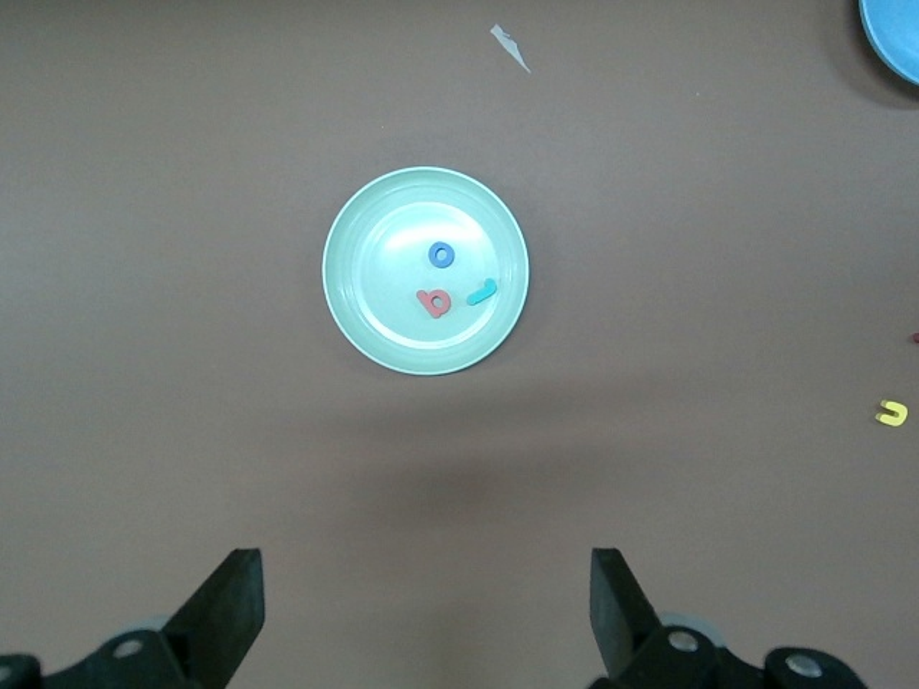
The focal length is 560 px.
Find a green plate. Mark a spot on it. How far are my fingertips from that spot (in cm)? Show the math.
Where the fingertips would meet: pixel (428, 561), depth ≈ 16.4 cm
Green plate: pixel (425, 264), depth ≈ 54.8 cm
Forward = object depth - fingertip depth = 54.8 - 16.4 = 38.4 cm
Right of the fingertips ≈ -2.7 cm
Down from the fingertips ≈ -14.7 cm
Total distance = sqrt(forward^2 + right^2 + down^2) = sqrt(38.4^2 + (-2.7)^2 + (-14.7)^2) = 41.2 cm
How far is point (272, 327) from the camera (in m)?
0.563
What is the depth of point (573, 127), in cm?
53.3
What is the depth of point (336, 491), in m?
0.583
